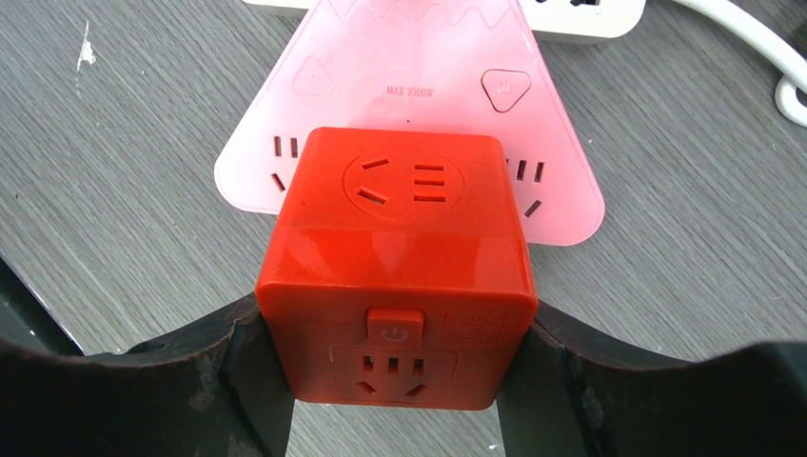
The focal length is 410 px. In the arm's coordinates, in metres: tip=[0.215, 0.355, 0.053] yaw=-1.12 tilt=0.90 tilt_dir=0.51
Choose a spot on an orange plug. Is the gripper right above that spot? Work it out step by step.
Orange plug: pixel (396, 289)
Spot straight below the gripper: (397, 276)
Gap right in the picture ≈ 0.006 m
Gap up in the picture ≈ 0.003 m
Picture right, in the arm's axes = (cos(yaw), sin(yaw)) = (cos(-1.12), sin(-1.12)) = (0.436, -0.900)
Picture up, in the arm's axes = (-sin(yaw), cos(yaw)) = (0.900, 0.436)
Move = gap right · picture right + gap up · picture up = 0.006 · (0.436, -0.900) + 0.003 · (0.900, 0.436) = (0.005, -0.004) m
Target = tip + move = (0.215, 0.355) + (0.005, -0.004) = (0.220, 0.351) m
Distance to move = √(0.005² + (-0.004)²) = 0.006 m
Lined up (within 0.02 m)? 0.006 < 0.02, so yes
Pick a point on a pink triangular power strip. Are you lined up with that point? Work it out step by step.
Pink triangular power strip: pixel (419, 66)
Spot straight below the gripper: (397, 276)
Gap right in the picture ≈ 0.008 m
Gap up in the picture ≈ 0.070 m
Picture right, in the arm's axes = (cos(yaw), sin(yaw)) = (cos(-1.12), sin(-1.12)) = (0.436, -0.900)
Picture up, in the arm's axes = (-sin(yaw), cos(yaw)) = (0.900, 0.436)
Move = gap right · picture right + gap up · picture up = 0.008 · (0.436, -0.900) + 0.070 · (0.900, 0.436) = (0.066, 0.023) m
Target = tip + move = (0.215, 0.355) + (0.066, 0.023) = (0.281, 0.378) m
Distance to move = √(0.066² + 0.023²) = 0.070 m
Lined up (within 0.02 m)? 0.070 ≥ 0.02, so no
